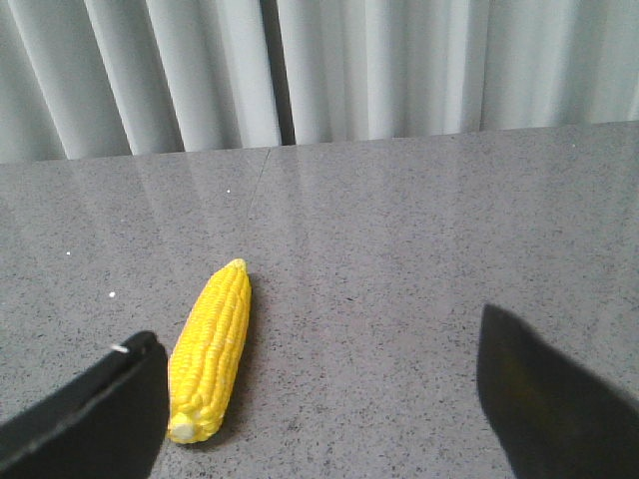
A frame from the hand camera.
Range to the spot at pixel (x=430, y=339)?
From where the picture was taken, the spot at pixel (x=430, y=339) is about 15.4 in away.

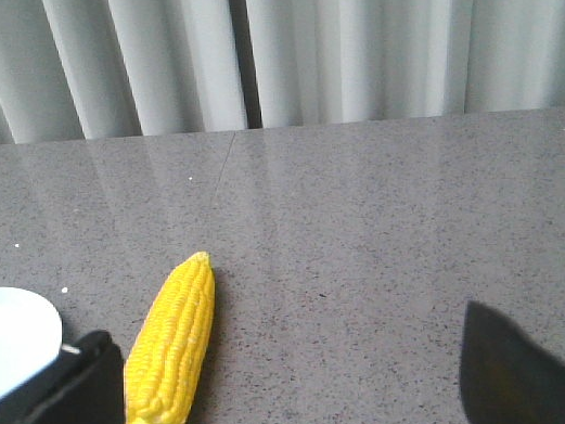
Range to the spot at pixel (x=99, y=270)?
From where the picture was taken, the spot at pixel (x=99, y=270) is about 19.8 in away.

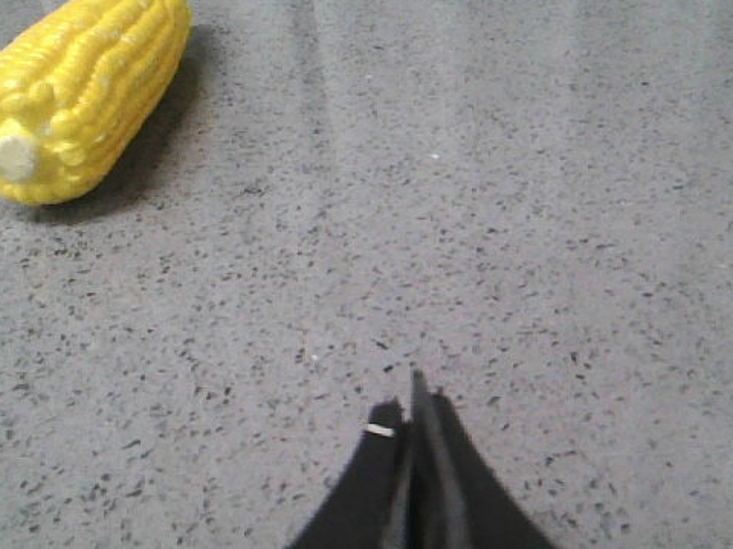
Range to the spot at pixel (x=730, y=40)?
From where the picture was taken, the spot at pixel (x=730, y=40) is about 13.1 in away.

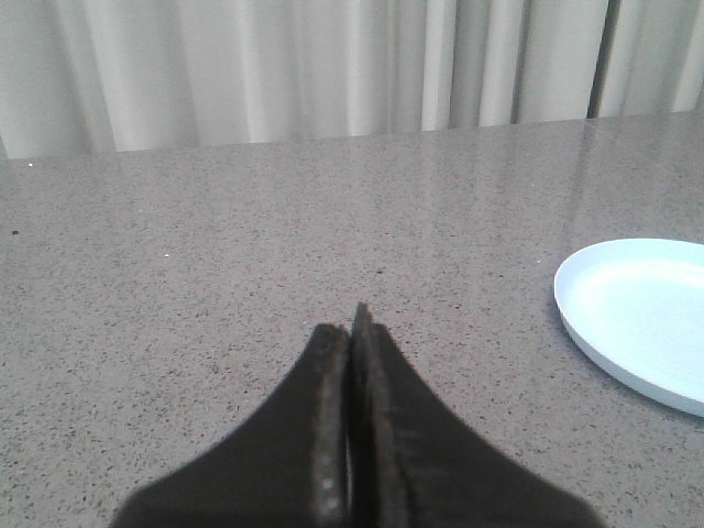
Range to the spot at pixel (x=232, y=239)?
From where the picture was taken, the spot at pixel (x=232, y=239) is about 19.6 in away.

